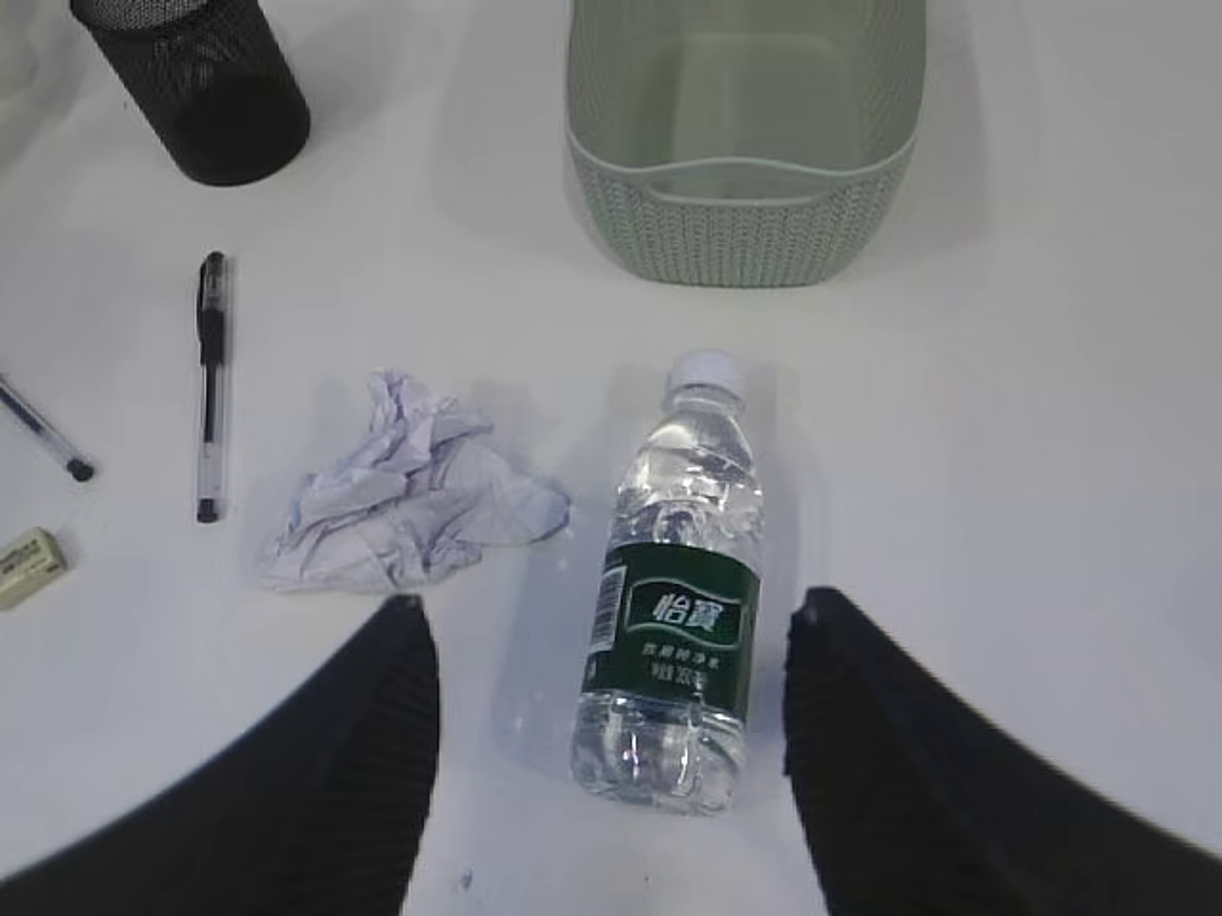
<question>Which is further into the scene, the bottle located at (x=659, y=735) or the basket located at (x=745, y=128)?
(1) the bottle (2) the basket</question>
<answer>(2)</answer>
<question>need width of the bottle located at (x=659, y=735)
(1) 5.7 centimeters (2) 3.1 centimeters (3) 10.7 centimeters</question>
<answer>(1)</answer>
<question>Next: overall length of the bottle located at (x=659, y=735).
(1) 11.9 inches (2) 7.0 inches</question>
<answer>(2)</answer>
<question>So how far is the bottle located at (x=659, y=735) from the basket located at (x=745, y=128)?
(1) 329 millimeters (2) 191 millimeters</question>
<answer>(1)</answer>
